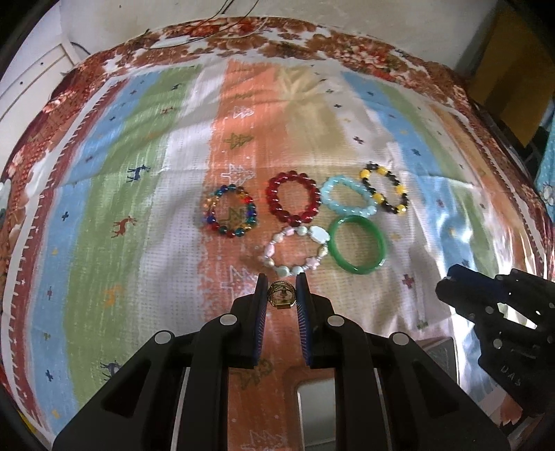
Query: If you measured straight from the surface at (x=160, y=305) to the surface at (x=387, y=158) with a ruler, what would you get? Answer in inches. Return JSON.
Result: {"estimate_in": 14.6}
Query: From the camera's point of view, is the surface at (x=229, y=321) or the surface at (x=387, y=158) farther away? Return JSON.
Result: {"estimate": "surface at (x=387, y=158)"}
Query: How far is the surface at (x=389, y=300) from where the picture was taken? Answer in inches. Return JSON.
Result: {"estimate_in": 8.1}
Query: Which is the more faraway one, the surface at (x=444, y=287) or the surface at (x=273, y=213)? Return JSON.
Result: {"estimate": "surface at (x=273, y=213)"}
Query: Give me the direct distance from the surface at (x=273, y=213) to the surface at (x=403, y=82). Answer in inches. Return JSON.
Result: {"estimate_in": 30.3}
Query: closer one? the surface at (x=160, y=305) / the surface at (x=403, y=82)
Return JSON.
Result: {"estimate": "surface at (x=160, y=305)"}
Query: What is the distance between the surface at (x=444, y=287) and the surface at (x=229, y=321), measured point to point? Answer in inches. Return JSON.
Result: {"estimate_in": 5.7}
